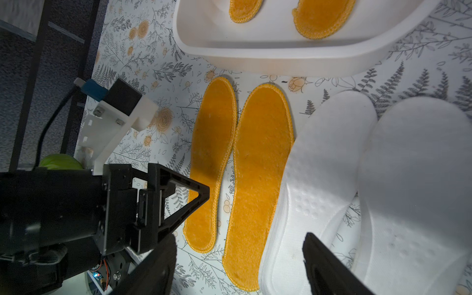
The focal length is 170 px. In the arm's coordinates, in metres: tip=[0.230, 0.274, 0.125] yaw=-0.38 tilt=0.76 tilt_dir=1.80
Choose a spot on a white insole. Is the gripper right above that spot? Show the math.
White insole: at (318, 187)
Spot straight below the gripper: (283, 209)
Gap right in the image: about 0.037 m
Gap up in the image: about 0.024 m
Image right, in the arm's axes = (cos(yaw), sin(yaw)) = (cos(-0.38), sin(-0.38)) = (0.929, -0.371)
Image up, in the arm's axes = (-sin(yaw), cos(yaw)) = (0.371, 0.929)
Move = gap right * image right + gap up * image up = 0.037 * (0.929, -0.371) + 0.024 * (0.371, 0.929) = (0.043, 0.009) m
New position = tip + move = (0.230, 0.274) + (0.043, 0.009) = (0.273, 0.283) m
Distance to move = sqrt(0.043^2 + 0.009^2) = 0.044 m
Lined up (within 0.02 m)? 0.044 >= 0.02, so no
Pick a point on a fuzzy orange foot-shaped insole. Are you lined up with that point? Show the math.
Fuzzy orange foot-shaped insole: at (264, 131)
Spot straight below the gripper: (283, 209)
Gap right in the image: about -0.021 m
Gap up in the image: about 0.086 m
Image right, in the arm's axes = (cos(yaw), sin(yaw)) = (cos(-0.38), sin(-0.38)) = (0.929, -0.371)
Image up, in the arm's axes = (-sin(yaw), cos(yaw)) = (0.371, 0.929)
Move = gap right * image right + gap up * image up = -0.021 * (0.929, -0.371) + 0.086 * (0.371, 0.929) = (0.012, 0.088) m
New position = tip + move = (0.230, 0.274) + (0.012, 0.088) = (0.242, 0.362) m
Distance to move = sqrt(0.012^2 + 0.088^2) = 0.089 m
Lined up (within 0.02 m)? 0.089 >= 0.02, so no
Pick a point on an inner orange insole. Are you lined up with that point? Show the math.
Inner orange insole: at (320, 16)
Spot straight below the gripper: (283, 209)
Gap right in the image: about 0.048 m
Gap up in the image: about 0.203 m
Image right, in the arm's axes = (cos(yaw), sin(yaw)) = (cos(-0.38), sin(-0.38)) = (0.929, -0.371)
Image up, in the arm's axes = (-sin(yaw), cos(yaw)) = (0.371, 0.929)
Move = gap right * image right + gap up * image up = 0.048 * (0.929, -0.371) + 0.203 * (0.371, 0.929) = (0.120, 0.171) m
New position = tip + move = (0.230, 0.274) + (0.120, 0.171) = (0.350, 0.445) m
Distance to move = sqrt(0.120^2 + 0.171^2) = 0.209 m
Lined up (within 0.02 m)? 0.209 >= 0.02, so no
